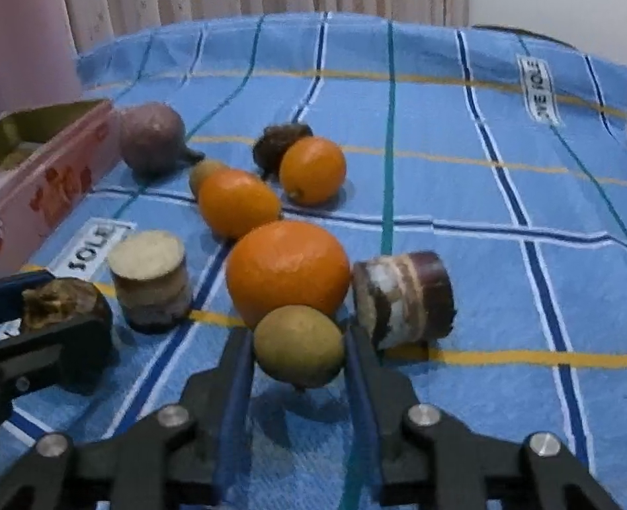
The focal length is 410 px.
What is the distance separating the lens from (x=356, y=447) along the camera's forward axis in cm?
11.9

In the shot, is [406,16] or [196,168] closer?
[196,168]

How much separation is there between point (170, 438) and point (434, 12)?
2409 mm

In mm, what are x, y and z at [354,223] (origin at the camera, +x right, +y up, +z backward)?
(22, 16, -212)

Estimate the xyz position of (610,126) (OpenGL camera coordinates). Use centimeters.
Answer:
(31.5, 13.0, -32.5)

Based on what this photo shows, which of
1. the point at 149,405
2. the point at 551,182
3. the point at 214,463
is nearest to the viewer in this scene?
the point at 214,463

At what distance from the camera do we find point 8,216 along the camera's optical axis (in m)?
0.180

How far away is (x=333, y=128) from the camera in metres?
0.302

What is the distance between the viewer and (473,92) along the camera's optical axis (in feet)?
1.175

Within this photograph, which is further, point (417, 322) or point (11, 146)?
point (11, 146)

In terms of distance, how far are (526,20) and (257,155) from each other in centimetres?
257.9

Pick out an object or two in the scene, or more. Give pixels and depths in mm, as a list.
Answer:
- small tan longan (299, 344): 110 mm

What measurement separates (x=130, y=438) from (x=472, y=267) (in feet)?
0.524

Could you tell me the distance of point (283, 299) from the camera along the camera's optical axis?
14.0cm

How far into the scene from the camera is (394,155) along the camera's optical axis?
0.267 m

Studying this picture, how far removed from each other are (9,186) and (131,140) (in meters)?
0.086

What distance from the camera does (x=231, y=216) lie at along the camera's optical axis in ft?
0.630

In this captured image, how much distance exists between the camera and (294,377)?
0.362ft
